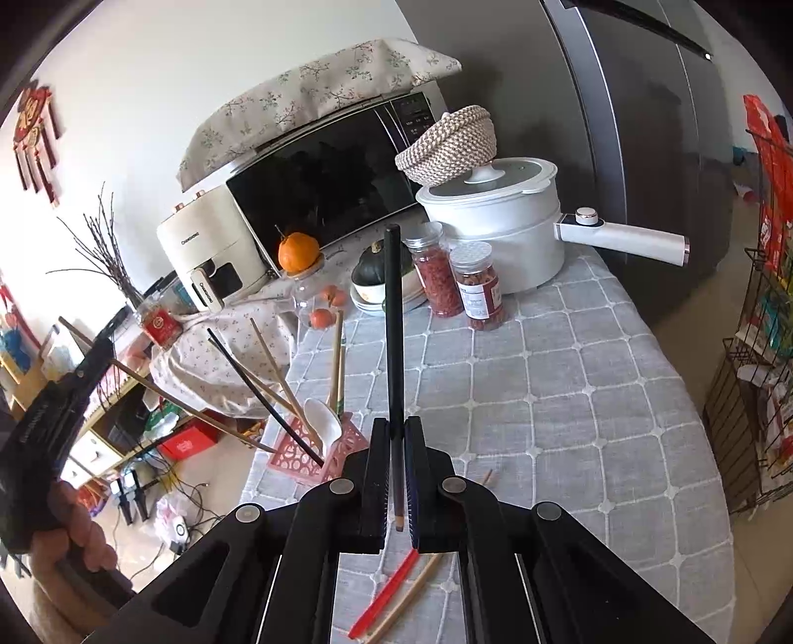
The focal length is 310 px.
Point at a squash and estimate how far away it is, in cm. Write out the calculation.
Pixel: (298, 251)
Edge pixels: (279, 264), (316, 239)
Size in pixels = √((316 − 279)² + (264 − 239)²) = 45 px
True size ≈ 8.0 cm
Distance = focal length × true size ÷ size in pixels = 310 × 8.0 ÷ 45 = 55.1 cm
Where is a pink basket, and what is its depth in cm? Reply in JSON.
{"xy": [290, 459], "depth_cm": 29.2}
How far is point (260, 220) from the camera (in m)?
0.538
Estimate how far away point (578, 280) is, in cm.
42.2
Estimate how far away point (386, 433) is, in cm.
11.1
